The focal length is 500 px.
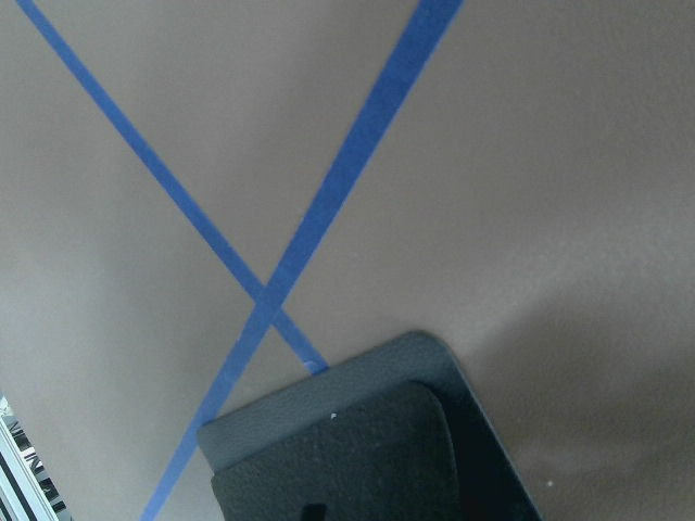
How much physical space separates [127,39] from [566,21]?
17.7cm

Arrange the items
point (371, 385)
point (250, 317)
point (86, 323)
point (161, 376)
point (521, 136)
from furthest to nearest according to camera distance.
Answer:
1. point (86, 323)
2. point (161, 376)
3. point (250, 317)
4. point (371, 385)
5. point (521, 136)

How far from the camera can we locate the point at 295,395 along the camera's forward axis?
0.20 meters

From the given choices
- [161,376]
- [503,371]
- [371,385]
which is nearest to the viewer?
[503,371]

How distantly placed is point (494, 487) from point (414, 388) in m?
0.04

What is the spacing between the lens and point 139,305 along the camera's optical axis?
0.27 metres

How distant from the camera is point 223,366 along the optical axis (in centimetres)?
23.0

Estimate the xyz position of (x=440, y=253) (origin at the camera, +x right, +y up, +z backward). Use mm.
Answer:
(26, 2, -142)

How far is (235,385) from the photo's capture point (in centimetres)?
22.9

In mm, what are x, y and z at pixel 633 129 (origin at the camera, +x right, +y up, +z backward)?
(60, 27, -104)

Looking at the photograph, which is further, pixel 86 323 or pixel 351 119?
pixel 86 323

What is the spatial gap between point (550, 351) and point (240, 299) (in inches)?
4.93

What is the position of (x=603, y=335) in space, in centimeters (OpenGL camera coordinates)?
(6.1, -1.9, -12.0)

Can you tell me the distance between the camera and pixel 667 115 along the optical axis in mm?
100

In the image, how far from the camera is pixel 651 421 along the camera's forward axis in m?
0.12

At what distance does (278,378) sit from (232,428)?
0.05 m

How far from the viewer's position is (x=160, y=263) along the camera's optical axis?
24.2cm

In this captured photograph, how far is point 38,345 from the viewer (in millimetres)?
397

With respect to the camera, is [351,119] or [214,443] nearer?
[351,119]

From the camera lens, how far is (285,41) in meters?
0.16

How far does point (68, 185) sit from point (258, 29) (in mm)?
180

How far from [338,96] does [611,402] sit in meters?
0.11

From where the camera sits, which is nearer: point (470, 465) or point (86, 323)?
point (470, 465)
